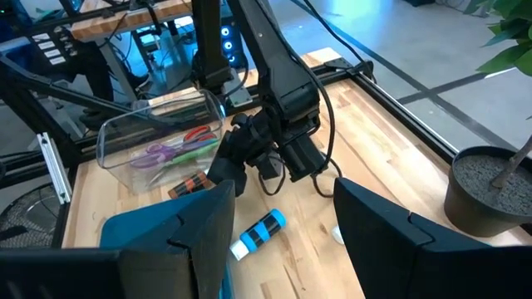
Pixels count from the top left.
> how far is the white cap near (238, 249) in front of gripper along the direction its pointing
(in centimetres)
24.1 cm
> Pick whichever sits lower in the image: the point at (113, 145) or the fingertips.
The fingertips
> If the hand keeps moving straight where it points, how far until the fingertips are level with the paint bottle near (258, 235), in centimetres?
25.5 cm
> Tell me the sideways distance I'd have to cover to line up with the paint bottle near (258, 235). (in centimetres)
2.1 cm to the left
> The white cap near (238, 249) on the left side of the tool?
Yes
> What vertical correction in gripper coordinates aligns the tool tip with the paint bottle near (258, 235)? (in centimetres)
22.5 cm down
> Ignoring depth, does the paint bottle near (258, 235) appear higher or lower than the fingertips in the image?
Lower
